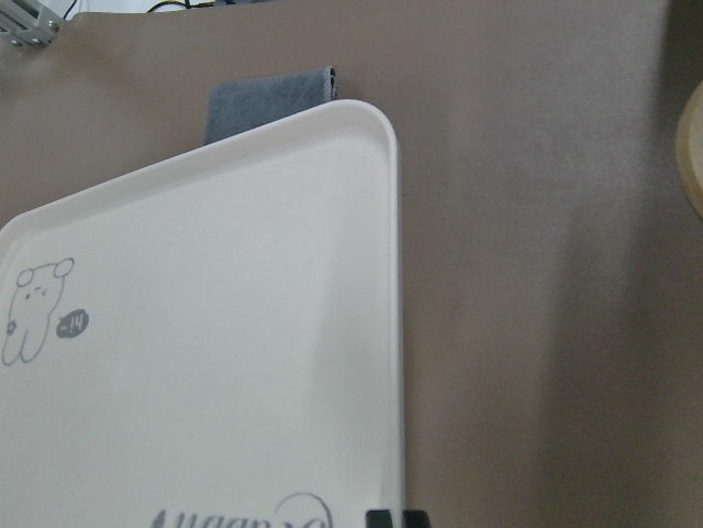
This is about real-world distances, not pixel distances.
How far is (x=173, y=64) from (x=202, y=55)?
0.113 ft

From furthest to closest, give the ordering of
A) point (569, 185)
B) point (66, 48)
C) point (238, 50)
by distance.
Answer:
point (66, 48), point (238, 50), point (569, 185)

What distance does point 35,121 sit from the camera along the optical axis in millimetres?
548

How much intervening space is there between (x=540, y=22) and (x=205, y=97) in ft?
0.954

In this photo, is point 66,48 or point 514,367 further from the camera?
point 66,48

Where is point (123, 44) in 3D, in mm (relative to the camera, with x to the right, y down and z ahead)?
(-237, -225, 525)

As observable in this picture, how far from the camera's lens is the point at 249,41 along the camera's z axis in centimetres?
46.5

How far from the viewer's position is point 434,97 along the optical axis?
384 millimetres

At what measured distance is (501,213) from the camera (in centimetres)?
34.7

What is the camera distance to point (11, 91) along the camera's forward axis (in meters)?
0.576

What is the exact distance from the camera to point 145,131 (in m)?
0.486

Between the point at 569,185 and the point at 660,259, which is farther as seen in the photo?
the point at 569,185

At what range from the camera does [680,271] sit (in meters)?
0.300

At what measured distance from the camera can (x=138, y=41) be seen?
518mm

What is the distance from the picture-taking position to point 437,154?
373 millimetres

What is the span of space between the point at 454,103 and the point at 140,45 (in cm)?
33.9

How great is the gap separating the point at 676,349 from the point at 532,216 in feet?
0.377

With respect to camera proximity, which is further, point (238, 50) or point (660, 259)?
point (238, 50)

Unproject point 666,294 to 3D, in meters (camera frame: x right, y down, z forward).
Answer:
(0.185, 0.019, 0.300)

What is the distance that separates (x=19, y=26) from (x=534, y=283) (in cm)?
58.2

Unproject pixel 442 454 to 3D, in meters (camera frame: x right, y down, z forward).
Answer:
(0.057, 0.123, 0.324)

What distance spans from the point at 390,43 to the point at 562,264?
0.222m

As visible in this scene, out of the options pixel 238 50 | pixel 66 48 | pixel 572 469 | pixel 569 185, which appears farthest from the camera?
pixel 66 48
